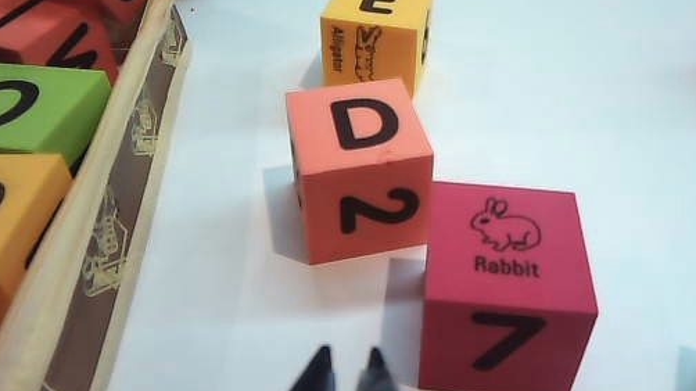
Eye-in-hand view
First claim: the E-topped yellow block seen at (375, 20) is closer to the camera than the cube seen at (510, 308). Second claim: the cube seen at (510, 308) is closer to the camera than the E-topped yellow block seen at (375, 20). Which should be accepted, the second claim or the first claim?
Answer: the second claim
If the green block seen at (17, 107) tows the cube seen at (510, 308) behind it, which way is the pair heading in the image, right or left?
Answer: left
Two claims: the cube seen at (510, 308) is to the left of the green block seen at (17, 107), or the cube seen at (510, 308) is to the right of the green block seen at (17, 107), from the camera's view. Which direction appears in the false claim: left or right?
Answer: left
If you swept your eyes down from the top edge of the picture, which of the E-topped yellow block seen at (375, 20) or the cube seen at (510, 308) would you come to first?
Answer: the E-topped yellow block
